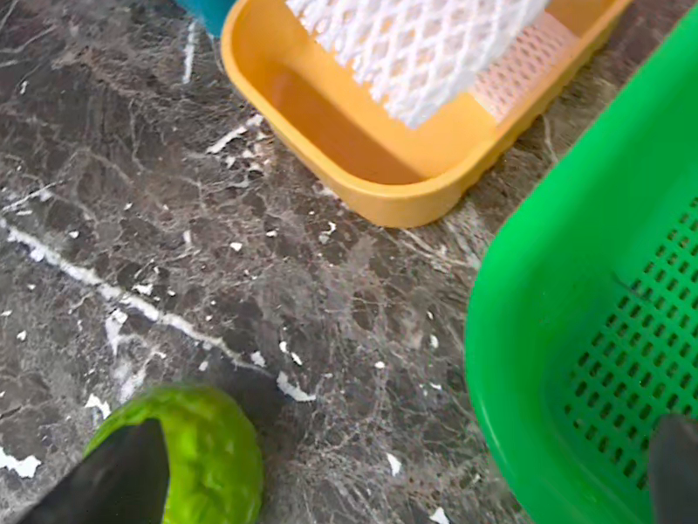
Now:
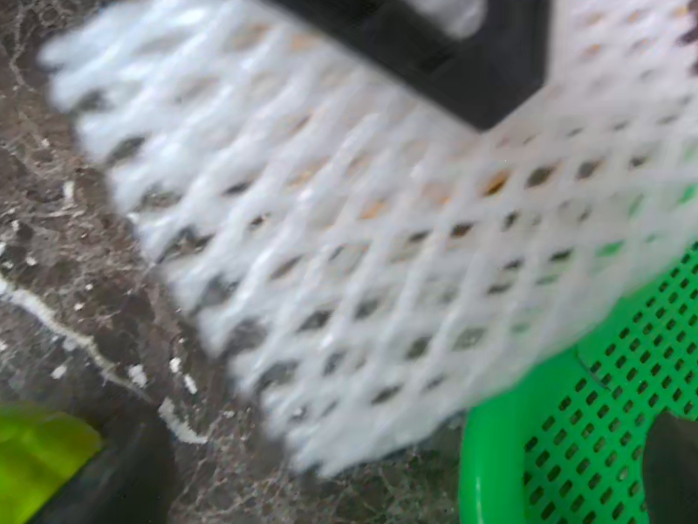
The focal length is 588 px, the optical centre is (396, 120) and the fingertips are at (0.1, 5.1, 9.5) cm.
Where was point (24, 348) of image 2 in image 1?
[178, 354]
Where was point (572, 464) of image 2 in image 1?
[624, 368]
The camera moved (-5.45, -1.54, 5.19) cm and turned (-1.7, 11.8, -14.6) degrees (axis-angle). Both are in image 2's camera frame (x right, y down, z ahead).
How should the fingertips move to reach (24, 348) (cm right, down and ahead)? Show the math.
In image 1: (178, 354)
Lens distortion: small, but non-square pixels can throw off triangulation
Depth: about 21.6 cm
Right of the camera: about -13.7 cm
Down from the camera: about 7.8 cm
Offset = (right, down, depth) - fingertips = (-13.7, 7.8, 21.6) - (0.1, 5.1, 9.5) = (-13.8, 2.7, 12.1) cm
Between the fingers? no
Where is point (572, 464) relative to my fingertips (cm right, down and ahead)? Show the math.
In image 1: (624, 368)
Lens distortion: small
Without the rotation = (624, 368) rotated by (1.7, -11.8, 14.6) degrees = (430, 369)
Parallax in x = 430 - 572 = -142 px
Pixels from centre = 430 - 396 = 34 px
Depth = (focal length * move right - pixels from centre * move ahead) / parallax = (588 * (-5.45) - 34 * 5.19) / (-142) = (-3204.6 - 176.46) / (-142) = -3381.06 / (-142) = 23.8 cm
Right of the camera: about 7.1 cm
Down from the camera: about 13.0 cm
Offset = (right, down, depth) - fingertips = (7.1, 13.0, 23.8) - (0.1, 5.1, 9.5) = (7.0, 7.9, 14.3) cm
Between the fingers? no
